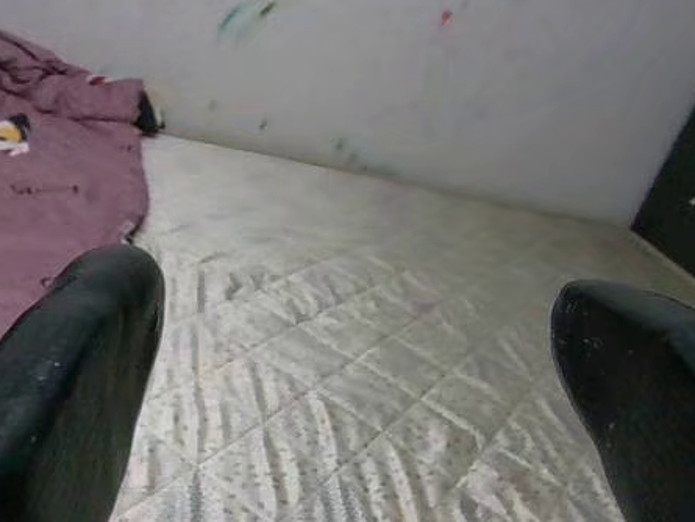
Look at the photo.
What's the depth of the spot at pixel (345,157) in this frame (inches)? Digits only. 59
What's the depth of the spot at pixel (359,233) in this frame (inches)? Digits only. 47
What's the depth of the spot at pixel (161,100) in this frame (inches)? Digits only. 53
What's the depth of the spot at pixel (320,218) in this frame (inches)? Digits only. 47
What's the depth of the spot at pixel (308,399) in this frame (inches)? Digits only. 29
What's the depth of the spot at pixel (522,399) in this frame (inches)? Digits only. 34
